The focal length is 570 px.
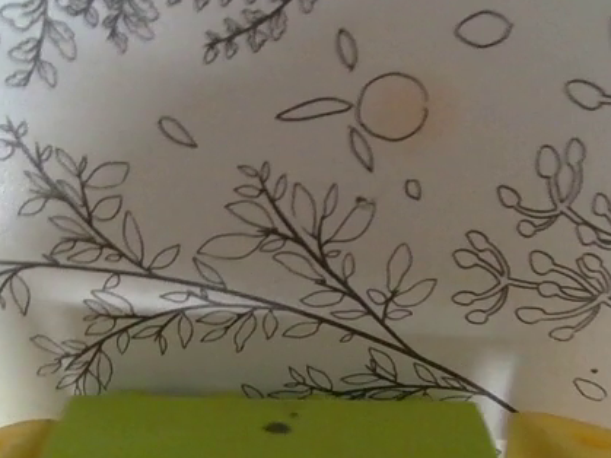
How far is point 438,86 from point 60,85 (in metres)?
0.047

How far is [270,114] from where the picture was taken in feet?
0.238

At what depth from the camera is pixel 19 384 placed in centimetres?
9.2

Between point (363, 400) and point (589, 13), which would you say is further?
point (363, 400)

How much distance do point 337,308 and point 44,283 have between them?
4.4cm

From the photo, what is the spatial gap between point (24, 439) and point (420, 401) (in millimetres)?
62

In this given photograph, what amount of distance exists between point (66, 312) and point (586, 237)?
77 mm

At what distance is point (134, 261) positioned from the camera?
0.082 meters

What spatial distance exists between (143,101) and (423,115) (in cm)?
3.6

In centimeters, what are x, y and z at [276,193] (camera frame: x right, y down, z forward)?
(-0.4, -0.5, 7.7)

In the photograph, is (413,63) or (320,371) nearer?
(413,63)

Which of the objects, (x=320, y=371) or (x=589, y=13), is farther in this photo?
(x=320, y=371)

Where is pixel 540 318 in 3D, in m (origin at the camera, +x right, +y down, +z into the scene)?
(0.036, 0.014, 0.088)

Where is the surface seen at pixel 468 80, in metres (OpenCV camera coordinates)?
(0.020, -0.018, 0.071)

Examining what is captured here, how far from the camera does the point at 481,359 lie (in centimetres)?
9.1

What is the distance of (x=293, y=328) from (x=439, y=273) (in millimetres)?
23

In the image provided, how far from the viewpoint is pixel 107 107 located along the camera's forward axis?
2.81 inches

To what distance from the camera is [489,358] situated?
0.091m

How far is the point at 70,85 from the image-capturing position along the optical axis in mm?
70

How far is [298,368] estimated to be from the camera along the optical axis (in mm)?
91

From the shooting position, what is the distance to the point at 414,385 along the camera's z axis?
9.3 centimetres
